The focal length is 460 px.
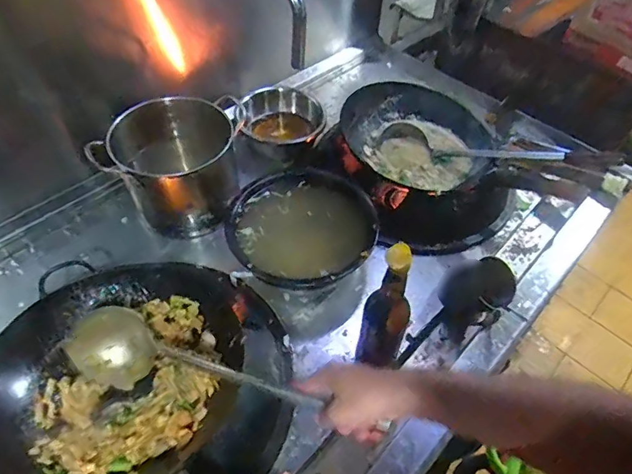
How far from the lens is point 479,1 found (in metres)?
1.296

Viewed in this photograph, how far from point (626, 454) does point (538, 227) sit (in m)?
0.759

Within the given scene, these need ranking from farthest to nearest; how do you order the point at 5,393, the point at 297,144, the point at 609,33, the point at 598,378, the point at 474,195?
the point at 598,378
the point at 609,33
the point at 297,144
the point at 474,195
the point at 5,393

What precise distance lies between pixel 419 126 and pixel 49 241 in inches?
32.08

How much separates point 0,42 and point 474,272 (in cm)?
118.6

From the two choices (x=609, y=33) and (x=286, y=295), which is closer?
(x=286, y=295)

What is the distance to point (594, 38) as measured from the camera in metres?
1.170

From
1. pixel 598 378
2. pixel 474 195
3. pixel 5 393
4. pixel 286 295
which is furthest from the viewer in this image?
pixel 598 378

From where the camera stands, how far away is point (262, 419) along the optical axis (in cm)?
68.3

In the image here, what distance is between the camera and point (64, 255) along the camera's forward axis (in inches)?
35.80

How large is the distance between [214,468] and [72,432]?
8.22 inches

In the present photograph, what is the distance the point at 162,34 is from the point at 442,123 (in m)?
0.862

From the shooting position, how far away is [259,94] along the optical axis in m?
1.059

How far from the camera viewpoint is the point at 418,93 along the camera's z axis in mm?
1105

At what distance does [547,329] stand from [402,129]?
0.989 metres

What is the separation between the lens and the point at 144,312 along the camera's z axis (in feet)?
2.534

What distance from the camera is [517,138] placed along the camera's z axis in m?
1.176

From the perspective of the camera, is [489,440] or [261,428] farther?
[261,428]

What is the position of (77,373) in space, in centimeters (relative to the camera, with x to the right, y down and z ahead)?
(-35.7, 20.5, 72.4)

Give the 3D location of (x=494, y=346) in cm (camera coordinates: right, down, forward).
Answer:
(30.1, 18.5, 75.9)

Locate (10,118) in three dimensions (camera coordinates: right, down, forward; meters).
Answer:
(-0.758, -0.296, 1.215)

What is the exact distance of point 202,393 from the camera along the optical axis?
696mm

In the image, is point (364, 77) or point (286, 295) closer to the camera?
point (286, 295)
